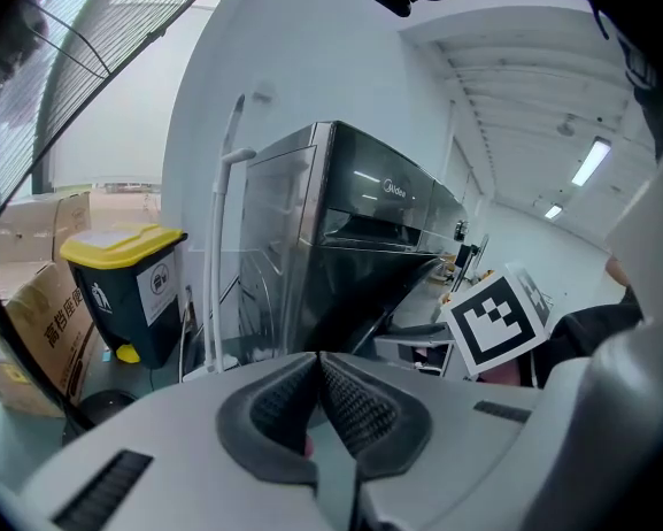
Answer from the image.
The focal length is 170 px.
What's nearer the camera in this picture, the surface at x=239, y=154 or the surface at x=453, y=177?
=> The surface at x=239, y=154.
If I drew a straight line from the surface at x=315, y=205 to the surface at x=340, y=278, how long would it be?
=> 101 millimetres.
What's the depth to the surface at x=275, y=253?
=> 281 millimetres.
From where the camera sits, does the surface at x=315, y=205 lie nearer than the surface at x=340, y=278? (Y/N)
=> Y.
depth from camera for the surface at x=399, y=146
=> 1256 millimetres.
